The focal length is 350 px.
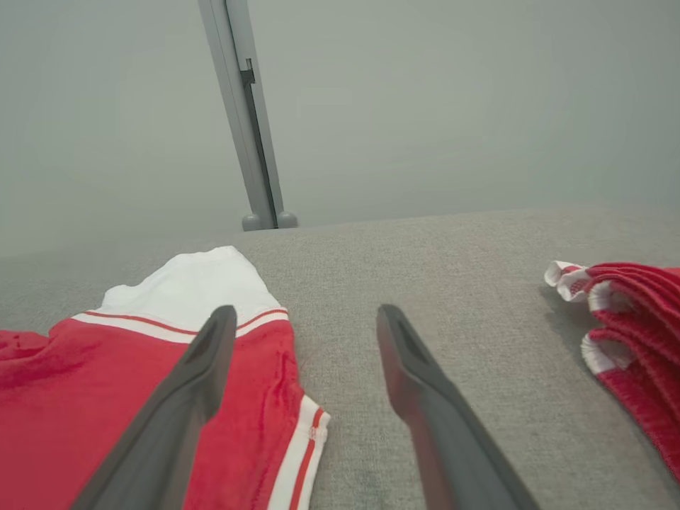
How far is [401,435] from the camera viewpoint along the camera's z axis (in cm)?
16.8

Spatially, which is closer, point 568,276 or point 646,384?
point 646,384

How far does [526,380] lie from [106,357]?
0.25 m

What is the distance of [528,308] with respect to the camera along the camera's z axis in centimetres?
24.5

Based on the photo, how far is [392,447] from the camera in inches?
6.45

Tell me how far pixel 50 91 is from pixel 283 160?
0.43 m

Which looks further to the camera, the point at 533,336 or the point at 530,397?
the point at 533,336

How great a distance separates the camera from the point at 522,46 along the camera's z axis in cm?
56.6

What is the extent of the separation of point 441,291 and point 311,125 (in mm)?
454

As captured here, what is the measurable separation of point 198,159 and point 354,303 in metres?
0.53

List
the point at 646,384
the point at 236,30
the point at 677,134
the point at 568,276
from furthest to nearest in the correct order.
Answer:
the point at 677,134
the point at 236,30
the point at 568,276
the point at 646,384

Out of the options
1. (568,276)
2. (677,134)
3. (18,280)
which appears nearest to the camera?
(568,276)

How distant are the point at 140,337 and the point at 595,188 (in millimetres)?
775

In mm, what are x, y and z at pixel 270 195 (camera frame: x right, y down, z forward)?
(-142, -120, 701)

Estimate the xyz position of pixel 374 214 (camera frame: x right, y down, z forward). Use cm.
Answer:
(6.4, -7.8, 71.1)

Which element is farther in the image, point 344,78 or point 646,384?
point 344,78

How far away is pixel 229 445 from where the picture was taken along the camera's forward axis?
6.21 inches

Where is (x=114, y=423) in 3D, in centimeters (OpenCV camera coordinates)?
(-12.3, 9.1, 16.9)

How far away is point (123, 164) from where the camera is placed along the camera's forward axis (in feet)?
2.12

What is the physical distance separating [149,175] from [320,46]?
393 millimetres

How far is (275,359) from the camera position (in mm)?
194

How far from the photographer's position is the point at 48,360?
0.20 m

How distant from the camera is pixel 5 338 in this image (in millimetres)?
221
